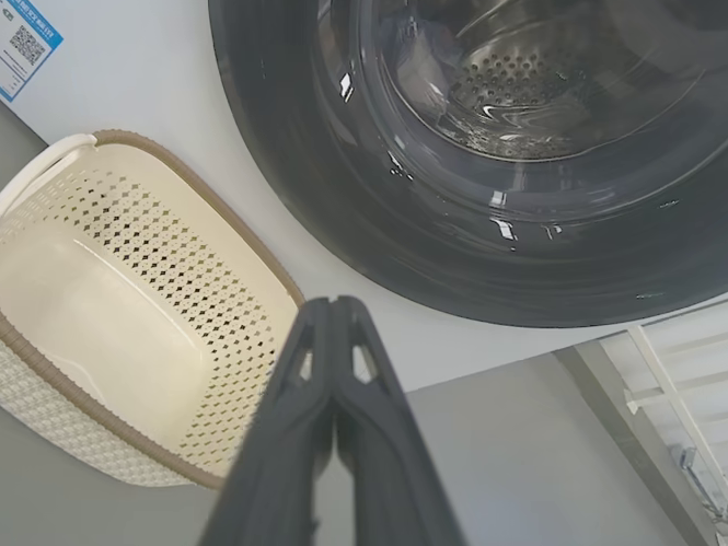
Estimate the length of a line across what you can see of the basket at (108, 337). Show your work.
Real size ≈ 23.6 cm
Endpoints: (45, 438), (205, 186)
Apparent size = √((205 - 45)² + (438 - 186)²) = 299 px
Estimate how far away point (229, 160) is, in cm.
47.3
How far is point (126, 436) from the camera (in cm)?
34.6
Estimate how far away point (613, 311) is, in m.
0.43
